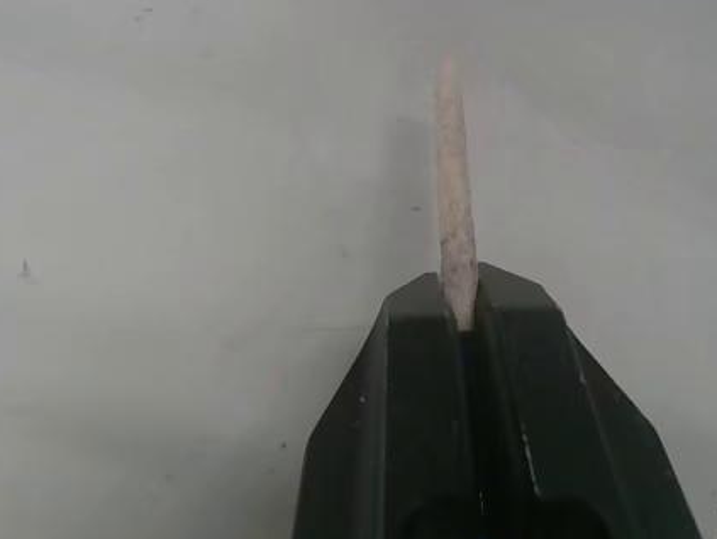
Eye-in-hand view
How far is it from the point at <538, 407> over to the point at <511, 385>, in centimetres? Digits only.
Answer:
0.4
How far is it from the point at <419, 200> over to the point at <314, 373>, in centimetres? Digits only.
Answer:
3.5
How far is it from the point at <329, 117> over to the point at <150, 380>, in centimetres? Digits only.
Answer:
5.5
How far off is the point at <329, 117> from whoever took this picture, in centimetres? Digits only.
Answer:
12.2
